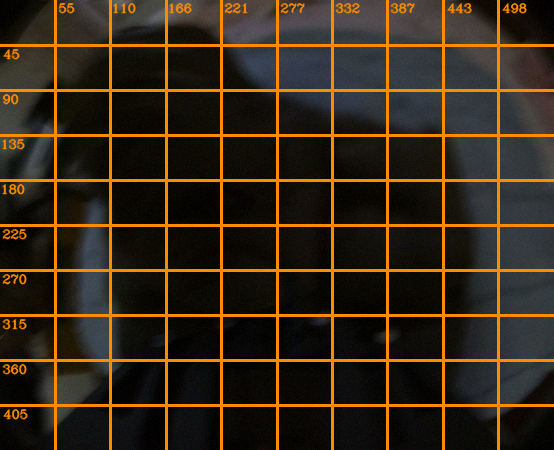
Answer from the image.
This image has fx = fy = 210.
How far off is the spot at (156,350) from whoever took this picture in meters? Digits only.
0.060
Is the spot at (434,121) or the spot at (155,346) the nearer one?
spot at (155,346)
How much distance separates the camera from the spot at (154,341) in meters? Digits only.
0.065
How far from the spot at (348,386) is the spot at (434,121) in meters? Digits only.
0.410
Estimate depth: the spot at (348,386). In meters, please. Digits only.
0.046
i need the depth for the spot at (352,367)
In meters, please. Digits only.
0.053
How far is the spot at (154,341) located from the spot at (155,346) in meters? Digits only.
0.004
